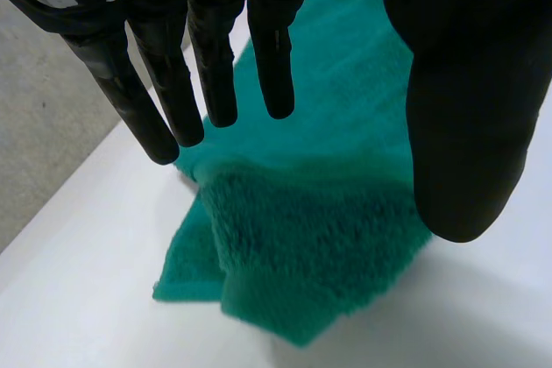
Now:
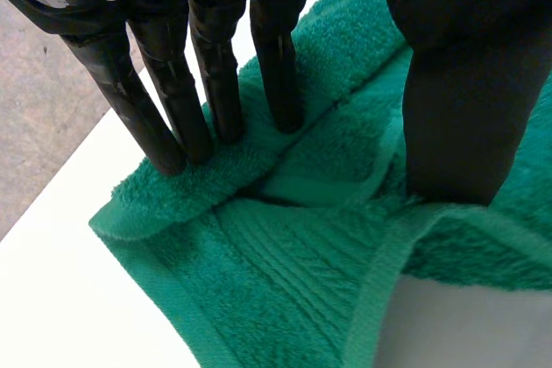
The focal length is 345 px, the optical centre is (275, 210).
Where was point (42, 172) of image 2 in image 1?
[34, 202]
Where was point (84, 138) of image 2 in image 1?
[71, 173]
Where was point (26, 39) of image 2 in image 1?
[29, 98]
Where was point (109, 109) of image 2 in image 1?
[93, 151]
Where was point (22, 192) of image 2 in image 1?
[16, 218]
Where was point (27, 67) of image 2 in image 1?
[28, 118]
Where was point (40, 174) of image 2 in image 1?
[32, 204]
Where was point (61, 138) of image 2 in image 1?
[52, 174]
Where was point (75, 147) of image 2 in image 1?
[63, 181]
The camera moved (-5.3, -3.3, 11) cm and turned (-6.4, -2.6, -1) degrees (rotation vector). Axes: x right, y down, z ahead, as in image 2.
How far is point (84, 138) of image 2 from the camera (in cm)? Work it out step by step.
In image 1: (71, 173)
Lens distortion: small
Corrected for the turn = (71, 173) rotated by (6.4, 2.6, 1) degrees = (89, 131)
Shift in y = 131 − 138 = -7 px, too small to triangulate
Estimated depth ≈ 49.5 cm
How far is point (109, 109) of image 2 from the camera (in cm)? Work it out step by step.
In image 1: (93, 151)
Lens distortion: small
Corrected for the turn = (93, 151) rotated by (6.4, 2.6, 1) degrees = (110, 109)
Shift in x = 110 − 109 = 1 px, too small to triangulate
Estimated depth ≈ 49.9 cm
